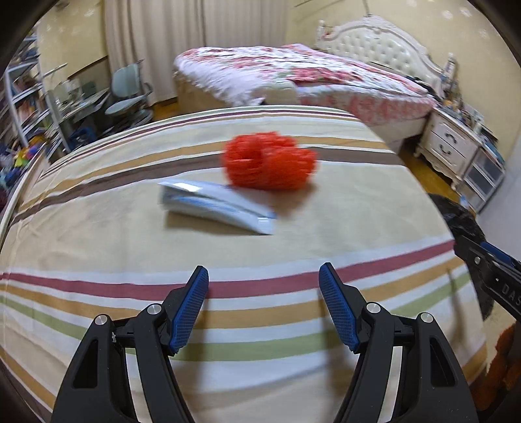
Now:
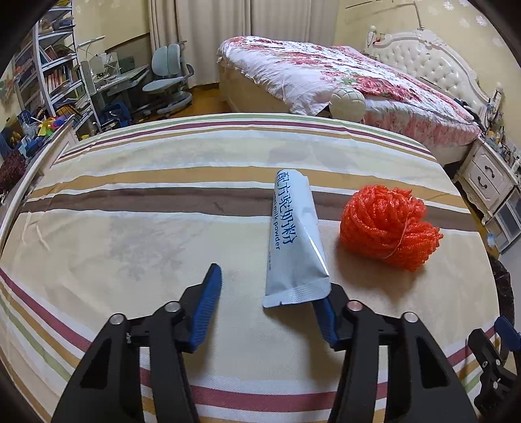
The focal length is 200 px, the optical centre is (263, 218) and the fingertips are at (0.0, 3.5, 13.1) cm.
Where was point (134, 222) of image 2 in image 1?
[104, 195]
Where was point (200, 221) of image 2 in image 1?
[146, 184]
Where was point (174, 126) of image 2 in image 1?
[131, 133]
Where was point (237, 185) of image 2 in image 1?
[171, 159]
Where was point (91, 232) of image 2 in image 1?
[73, 211]
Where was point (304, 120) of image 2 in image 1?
[228, 111]
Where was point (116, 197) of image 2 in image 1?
[90, 187]
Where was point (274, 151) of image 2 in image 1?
[200, 135]
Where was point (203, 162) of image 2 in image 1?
[151, 151]
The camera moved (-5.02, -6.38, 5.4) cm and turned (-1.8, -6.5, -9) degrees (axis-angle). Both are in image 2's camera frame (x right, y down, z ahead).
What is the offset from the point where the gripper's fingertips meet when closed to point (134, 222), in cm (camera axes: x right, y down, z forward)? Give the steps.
Same point in image 1: (104, 195)
Lens distortion: too large to triangulate
Depth ≈ 14.6 cm
Right of the camera ≈ -11.1 cm
Down from the camera ≈ 0.3 cm
From the fingertips = (right, down, depth) - fingertips = (-11.1, 0.3, 14.6) - (0.0, 3.5, 13.1) = (-11.1, -3.2, 1.5) cm
Would closing now pinch that exact spot? no
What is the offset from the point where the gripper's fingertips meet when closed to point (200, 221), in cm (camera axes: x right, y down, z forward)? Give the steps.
Same point in image 1: (146, 184)
Lens distortion: too large to triangulate
Depth ≈ 14.7 cm
Right of the camera = (x - centre x) * depth / focal length = (200 - 263) * 14.7 / 200 = -4.6 cm
Down from the camera = (y - centre y) * depth / focal length = (221 - 218) * 14.7 / 200 = 0.2 cm
From the fingertips = (right, down, depth) - fingertips = (-4.6, 0.2, 14.7) - (0.0, 3.5, 13.1) = (-4.6, -3.3, 1.6) cm
Would closing now pinch that exact spot? no
